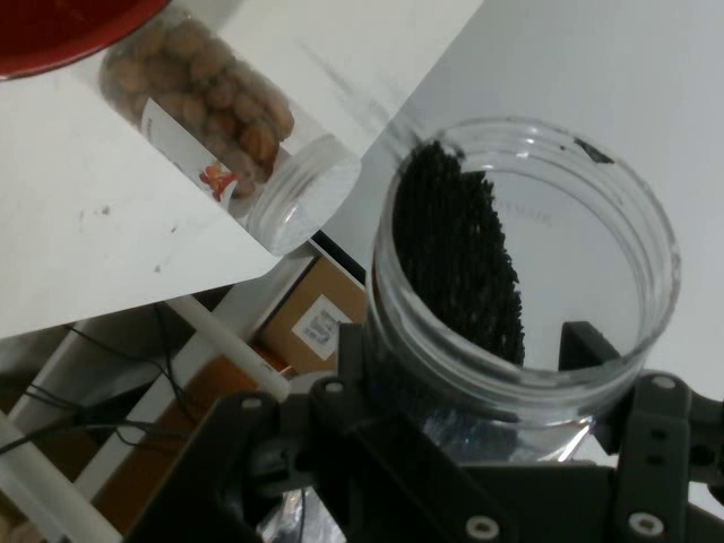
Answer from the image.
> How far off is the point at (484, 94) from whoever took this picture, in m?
About 0.933 m
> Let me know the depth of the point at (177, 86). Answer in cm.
About 32.1 cm
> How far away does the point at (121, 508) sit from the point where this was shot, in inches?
About 54.5 in
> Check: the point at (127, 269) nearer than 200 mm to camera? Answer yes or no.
No
